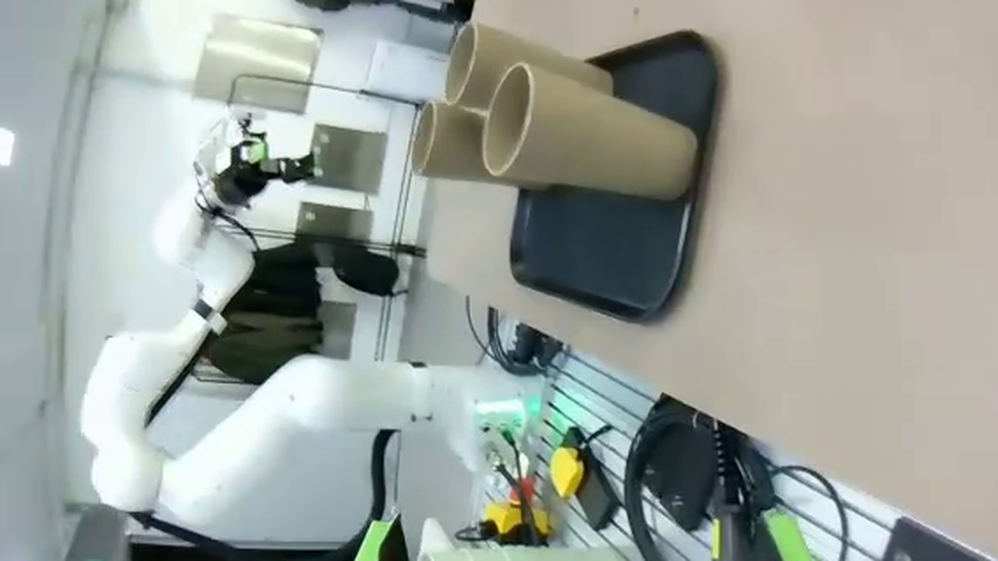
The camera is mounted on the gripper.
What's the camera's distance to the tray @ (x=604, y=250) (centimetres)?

61.5 cm

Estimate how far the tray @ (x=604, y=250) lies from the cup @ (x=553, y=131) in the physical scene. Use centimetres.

20.3 cm

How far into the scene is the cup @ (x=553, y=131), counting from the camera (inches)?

16.7 in

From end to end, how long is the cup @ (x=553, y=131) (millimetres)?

169 mm

